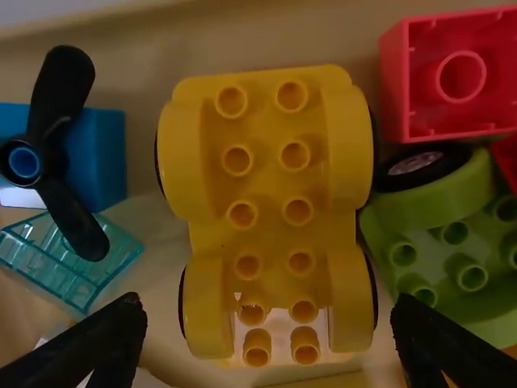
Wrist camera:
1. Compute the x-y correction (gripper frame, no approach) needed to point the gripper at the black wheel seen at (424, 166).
Right 4.5 centimeters; up 4.1 centimeters.
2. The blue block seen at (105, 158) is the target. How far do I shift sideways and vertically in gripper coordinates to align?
Left 5.2 centimeters; up 4.0 centimeters.
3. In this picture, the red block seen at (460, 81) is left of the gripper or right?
Right.
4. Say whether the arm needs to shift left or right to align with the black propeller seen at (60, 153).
Left.
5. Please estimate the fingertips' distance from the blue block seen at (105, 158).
Approximately 7.0 centimeters.
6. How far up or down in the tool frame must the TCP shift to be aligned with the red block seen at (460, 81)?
Up 6.3 centimeters.
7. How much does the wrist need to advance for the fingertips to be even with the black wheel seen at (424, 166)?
Approximately 1.5 centimeters.
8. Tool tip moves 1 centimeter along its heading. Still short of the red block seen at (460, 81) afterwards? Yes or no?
Yes.
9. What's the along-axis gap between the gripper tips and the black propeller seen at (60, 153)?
Approximately 1.9 centimeters.
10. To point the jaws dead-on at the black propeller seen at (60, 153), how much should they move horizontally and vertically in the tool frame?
Left 6.1 centimeters; up 4.3 centimeters.
